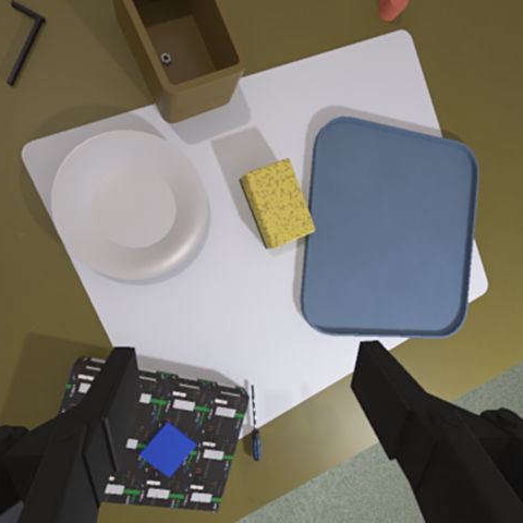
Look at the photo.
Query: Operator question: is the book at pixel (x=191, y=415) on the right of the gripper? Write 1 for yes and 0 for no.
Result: 0
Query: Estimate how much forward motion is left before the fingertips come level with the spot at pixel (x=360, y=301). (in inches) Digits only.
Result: 10.8
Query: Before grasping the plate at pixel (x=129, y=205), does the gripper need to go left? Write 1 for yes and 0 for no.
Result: 1
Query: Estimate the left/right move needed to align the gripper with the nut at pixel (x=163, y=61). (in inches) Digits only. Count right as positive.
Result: -2.8
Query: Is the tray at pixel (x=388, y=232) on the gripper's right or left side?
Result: right
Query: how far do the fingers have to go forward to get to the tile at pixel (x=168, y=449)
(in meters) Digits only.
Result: 0.142
